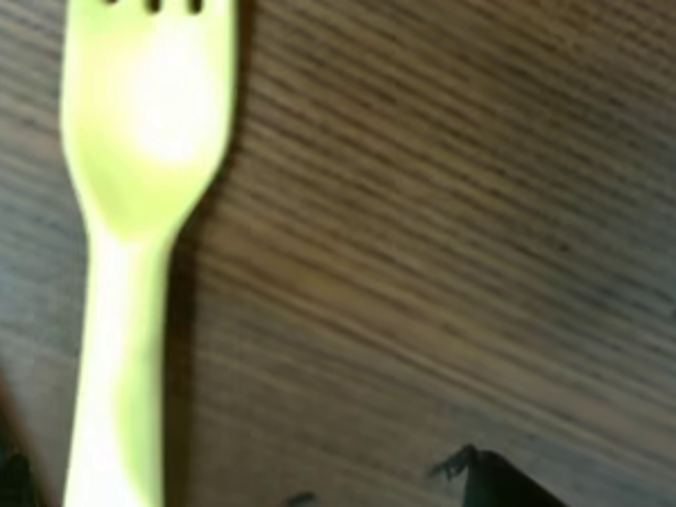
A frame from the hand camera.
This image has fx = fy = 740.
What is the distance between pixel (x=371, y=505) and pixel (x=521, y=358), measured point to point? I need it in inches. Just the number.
1.6

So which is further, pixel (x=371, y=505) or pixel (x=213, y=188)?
pixel (x=371, y=505)

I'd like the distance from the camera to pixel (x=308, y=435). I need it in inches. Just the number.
5.3

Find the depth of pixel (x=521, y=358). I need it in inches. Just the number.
5.2

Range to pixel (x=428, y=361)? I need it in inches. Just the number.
5.1

